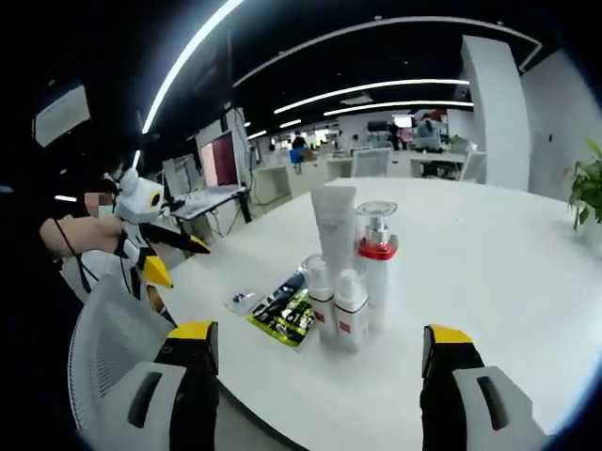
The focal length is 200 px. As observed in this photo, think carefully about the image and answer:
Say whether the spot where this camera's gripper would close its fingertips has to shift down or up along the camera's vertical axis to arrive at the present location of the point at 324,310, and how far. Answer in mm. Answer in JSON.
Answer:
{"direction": "down", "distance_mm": 29}

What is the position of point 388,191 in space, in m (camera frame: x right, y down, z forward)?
(0.339, -0.193, 0.833)

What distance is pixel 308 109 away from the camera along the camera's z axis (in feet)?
15.133

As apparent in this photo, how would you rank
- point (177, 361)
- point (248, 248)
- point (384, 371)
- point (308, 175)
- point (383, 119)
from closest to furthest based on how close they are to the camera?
point (177, 361) → point (384, 371) → point (248, 248) → point (308, 175) → point (383, 119)

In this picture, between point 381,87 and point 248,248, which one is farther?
point 381,87

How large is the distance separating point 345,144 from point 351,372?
17.835 ft

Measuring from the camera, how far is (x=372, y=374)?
18.0 centimetres

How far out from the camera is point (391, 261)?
0.615ft

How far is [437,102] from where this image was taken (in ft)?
11.644

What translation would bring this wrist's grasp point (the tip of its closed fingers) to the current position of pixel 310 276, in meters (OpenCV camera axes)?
(-0.014, -0.012, 0.070)

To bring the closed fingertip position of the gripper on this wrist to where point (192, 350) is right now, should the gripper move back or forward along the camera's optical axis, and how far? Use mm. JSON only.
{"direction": "back", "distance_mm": 60}

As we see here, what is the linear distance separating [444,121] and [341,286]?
5.770 m

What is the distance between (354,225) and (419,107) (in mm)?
5716

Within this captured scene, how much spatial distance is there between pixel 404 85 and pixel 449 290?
5490mm

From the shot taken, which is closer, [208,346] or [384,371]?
[208,346]

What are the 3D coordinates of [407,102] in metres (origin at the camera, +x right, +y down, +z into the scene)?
(2.469, -3.443, 3.932)

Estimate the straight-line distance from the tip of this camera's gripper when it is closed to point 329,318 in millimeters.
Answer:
94

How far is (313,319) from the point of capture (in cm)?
27.6

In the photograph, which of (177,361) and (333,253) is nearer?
(177,361)

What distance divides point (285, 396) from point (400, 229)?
0.456 meters

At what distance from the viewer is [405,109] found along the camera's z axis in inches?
161.13

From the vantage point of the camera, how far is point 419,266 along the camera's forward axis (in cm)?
34.0

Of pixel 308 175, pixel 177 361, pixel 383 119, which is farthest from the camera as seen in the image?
pixel 383 119

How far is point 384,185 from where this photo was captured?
36.88 inches

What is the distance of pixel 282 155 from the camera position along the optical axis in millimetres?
3249

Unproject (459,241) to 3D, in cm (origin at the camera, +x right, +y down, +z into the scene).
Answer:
(34.7, 1.6, 38.0)

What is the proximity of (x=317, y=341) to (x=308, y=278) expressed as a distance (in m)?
0.107
